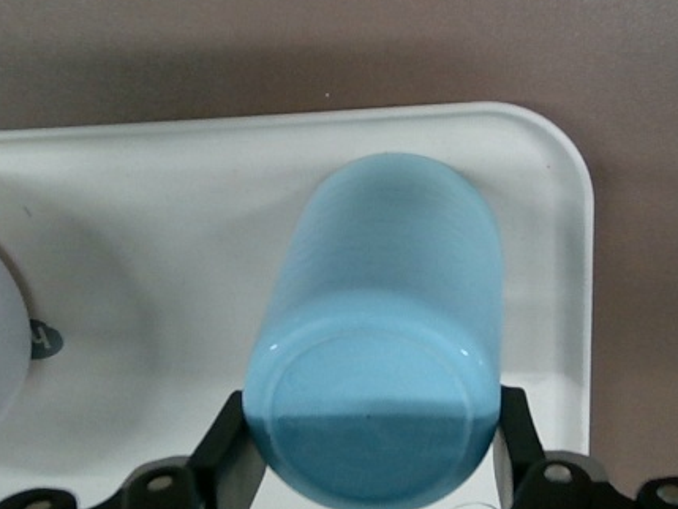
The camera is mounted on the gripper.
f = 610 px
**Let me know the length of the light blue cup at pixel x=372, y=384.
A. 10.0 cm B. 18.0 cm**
A

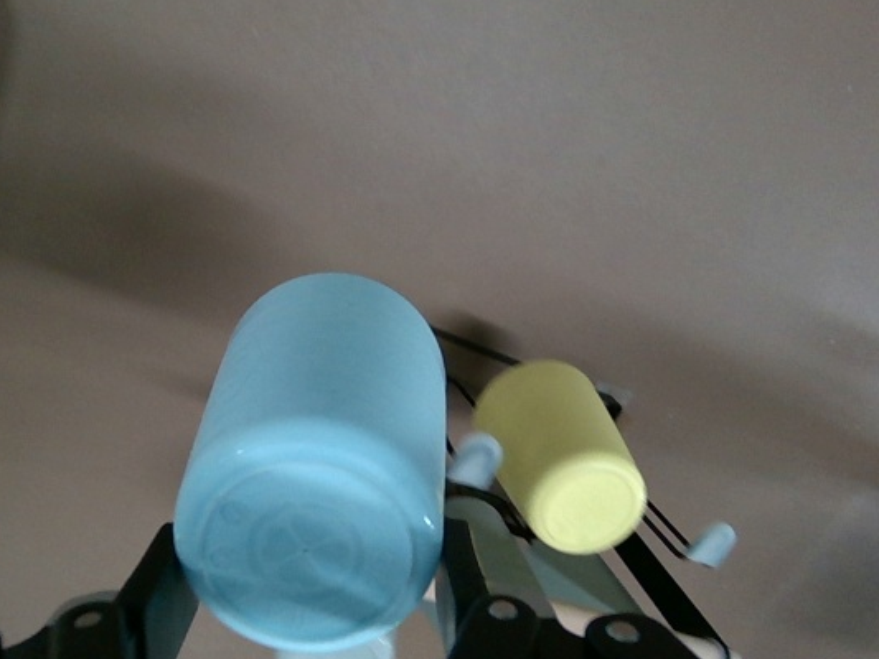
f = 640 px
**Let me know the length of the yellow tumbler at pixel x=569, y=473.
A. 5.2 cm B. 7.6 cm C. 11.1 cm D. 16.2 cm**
C

